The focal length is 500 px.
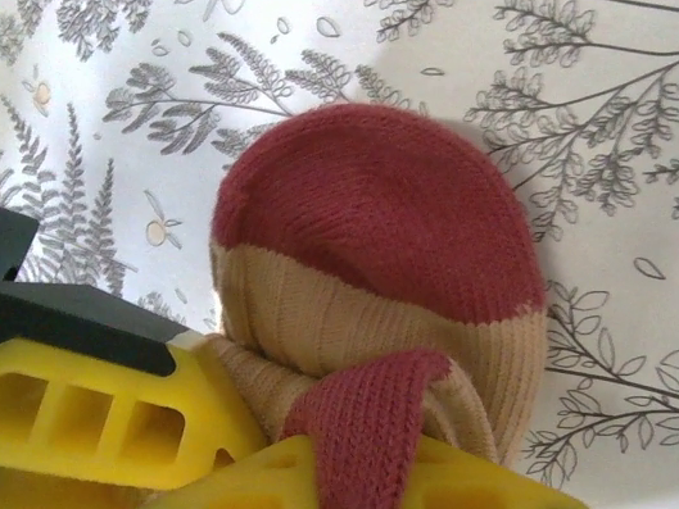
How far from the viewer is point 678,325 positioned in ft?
0.29

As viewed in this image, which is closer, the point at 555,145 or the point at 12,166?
the point at 555,145

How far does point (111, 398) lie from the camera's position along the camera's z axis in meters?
0.09

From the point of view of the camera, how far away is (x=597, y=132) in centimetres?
9.3

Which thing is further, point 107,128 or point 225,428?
point 107,128

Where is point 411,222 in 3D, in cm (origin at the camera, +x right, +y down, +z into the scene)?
(1.5, -0.7, 10.2)

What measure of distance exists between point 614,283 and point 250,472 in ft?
0.24

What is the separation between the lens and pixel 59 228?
18.4 cm

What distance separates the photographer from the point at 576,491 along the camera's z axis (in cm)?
10.1

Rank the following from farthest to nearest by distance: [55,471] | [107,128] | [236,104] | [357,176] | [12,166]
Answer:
[12,166]
[107,128]
[236,104]
[357,176]
[55,471]

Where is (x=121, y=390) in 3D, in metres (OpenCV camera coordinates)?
(-0.038, 0.023, 0.086)

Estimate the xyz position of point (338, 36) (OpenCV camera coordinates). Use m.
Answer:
(0.000, -0.051, 0.119)

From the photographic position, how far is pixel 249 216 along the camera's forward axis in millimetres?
115

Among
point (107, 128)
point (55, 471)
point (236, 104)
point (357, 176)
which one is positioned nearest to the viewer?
point (55, 471)

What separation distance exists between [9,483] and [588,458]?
0.12 meters

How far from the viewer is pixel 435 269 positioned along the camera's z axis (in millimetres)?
101

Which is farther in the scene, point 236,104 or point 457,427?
point 236,104

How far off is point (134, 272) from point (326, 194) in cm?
8.9

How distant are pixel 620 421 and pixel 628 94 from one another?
6.2 cm

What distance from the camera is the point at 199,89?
142mm

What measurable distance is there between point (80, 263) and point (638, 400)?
0.574ft

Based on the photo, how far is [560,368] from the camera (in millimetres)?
101

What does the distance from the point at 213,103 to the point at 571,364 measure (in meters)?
0.11
